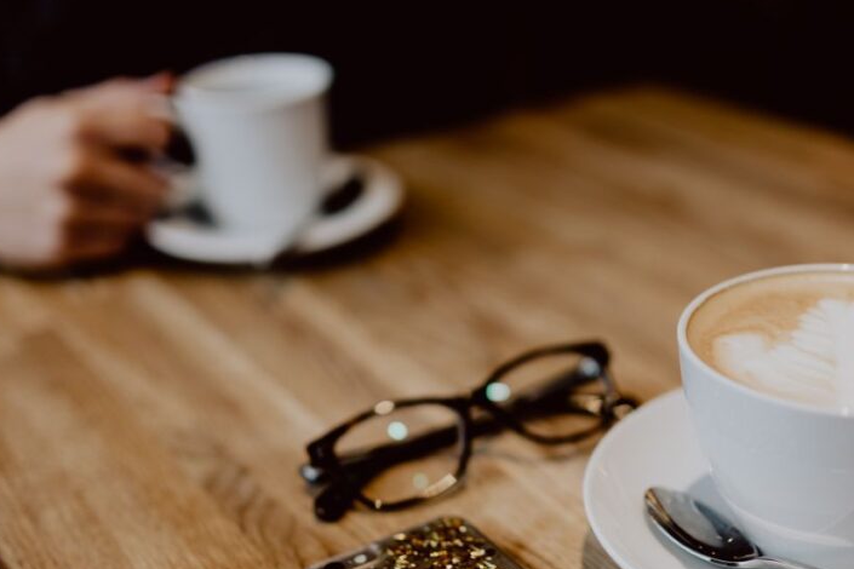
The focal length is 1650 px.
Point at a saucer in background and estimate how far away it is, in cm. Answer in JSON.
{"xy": [322, 231], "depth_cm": 82.2}
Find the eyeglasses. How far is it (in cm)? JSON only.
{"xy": [451, 429], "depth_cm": 64.2}
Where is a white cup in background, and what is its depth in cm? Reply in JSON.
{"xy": [258, 138], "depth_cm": 80.2}
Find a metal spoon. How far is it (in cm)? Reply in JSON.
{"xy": [746, 556], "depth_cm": 52.1}
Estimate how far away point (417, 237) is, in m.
0.852
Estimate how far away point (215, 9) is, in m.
1.130
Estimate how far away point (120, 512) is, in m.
0.606
